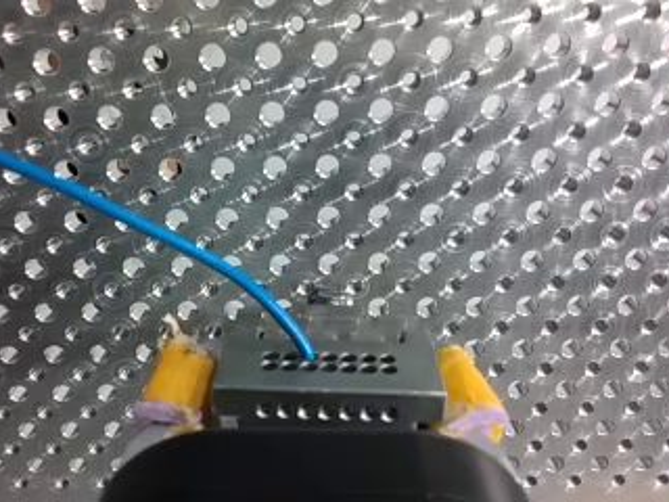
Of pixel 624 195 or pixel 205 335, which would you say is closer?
pixel 624 195

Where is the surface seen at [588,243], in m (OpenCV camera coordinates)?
(0.099, -0.003, 0.250)

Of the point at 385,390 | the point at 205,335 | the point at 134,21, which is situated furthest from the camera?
the point at 205,335

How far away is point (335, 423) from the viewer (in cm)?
12.1

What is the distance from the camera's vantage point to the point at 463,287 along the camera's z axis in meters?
0.257

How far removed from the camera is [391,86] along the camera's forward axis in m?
0.228

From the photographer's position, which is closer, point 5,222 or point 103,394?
point 5,222

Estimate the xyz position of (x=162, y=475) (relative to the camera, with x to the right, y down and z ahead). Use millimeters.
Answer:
(-25, 33, 90)

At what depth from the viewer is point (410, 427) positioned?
12.2 centimetres

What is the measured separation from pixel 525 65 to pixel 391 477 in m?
0.178

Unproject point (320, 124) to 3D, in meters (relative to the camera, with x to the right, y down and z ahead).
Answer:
(-0.005, -0.047, 0.233)

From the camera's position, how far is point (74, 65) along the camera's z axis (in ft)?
0.739

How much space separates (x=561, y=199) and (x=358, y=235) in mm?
78

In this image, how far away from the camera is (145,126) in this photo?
0.233m

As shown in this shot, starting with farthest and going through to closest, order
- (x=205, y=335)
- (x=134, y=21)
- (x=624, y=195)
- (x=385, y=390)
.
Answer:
(x=205, y=335) → (x=624, y=195) → (x=134, y=21) → (x=385, y=390)

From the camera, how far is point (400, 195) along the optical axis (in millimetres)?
243

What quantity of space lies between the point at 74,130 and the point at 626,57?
0.655 feet

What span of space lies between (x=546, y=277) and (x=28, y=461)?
0.246 meters

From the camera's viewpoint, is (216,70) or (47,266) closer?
(216,70)

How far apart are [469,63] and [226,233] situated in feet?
0.360

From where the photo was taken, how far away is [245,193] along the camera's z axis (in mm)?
244

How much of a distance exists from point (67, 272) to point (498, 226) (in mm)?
174

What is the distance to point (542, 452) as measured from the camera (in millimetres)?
286
